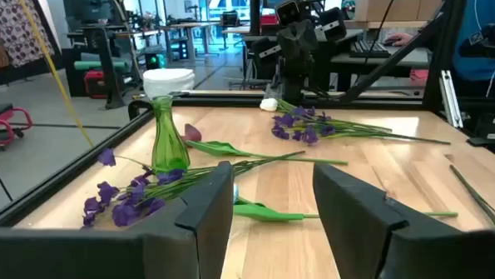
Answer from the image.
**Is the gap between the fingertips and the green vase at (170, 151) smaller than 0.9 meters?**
yep

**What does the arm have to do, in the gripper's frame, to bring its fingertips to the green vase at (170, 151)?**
0.144 meters to the left, 0.126 meters down, 0.309 meters forward

